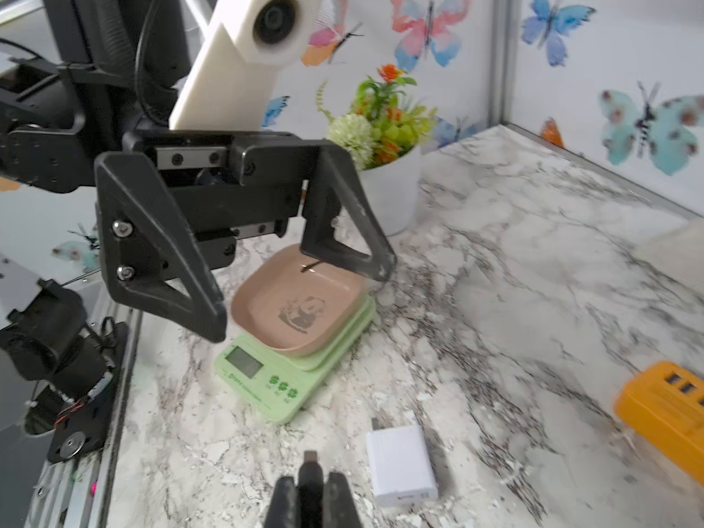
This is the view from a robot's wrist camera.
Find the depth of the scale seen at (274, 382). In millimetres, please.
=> 401mm
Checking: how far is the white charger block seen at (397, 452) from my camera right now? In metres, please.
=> 0.309m
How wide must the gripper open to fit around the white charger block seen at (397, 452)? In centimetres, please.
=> 4.8cm
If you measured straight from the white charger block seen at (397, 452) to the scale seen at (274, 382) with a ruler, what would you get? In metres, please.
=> 0.148m
